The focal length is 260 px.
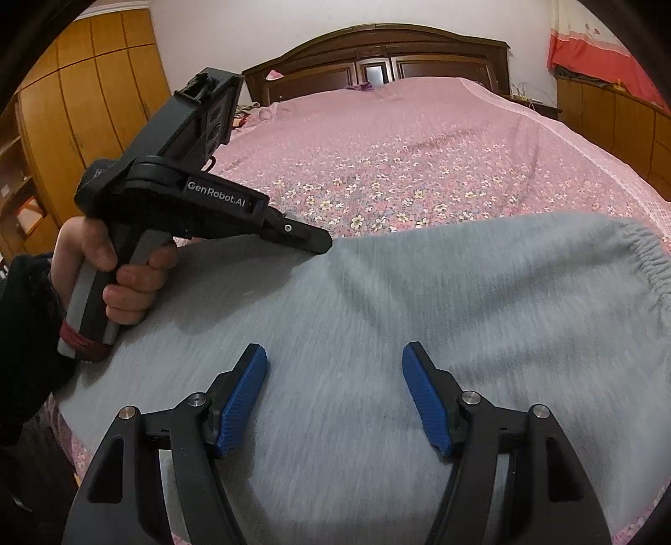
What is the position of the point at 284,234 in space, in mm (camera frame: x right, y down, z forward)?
(-32, -26, 154)

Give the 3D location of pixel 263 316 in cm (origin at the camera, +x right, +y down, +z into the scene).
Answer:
(-4.5, 2.5, 15.3)

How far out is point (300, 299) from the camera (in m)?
0.158

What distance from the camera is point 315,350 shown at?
135mm

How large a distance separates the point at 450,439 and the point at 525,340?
0.276ft

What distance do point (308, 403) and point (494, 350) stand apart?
0.327 ft

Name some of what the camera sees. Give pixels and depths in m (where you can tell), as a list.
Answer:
- dark sleeve (25,335)
- dark wooden headboard (377,58): 1.294 m

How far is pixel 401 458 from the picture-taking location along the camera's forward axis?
87 millimetres

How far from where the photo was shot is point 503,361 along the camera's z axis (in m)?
0.109

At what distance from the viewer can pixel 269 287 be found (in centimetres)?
16.5

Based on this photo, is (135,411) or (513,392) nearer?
(135,411)

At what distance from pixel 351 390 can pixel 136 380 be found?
151mm

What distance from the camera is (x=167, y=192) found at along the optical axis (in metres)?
0.086

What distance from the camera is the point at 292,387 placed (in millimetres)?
121

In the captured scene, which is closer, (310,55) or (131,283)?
(131,283)

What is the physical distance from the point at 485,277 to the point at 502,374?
6.2 centimetres

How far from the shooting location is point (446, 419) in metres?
0.074

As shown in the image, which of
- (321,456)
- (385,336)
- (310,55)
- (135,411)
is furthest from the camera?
(310,55)
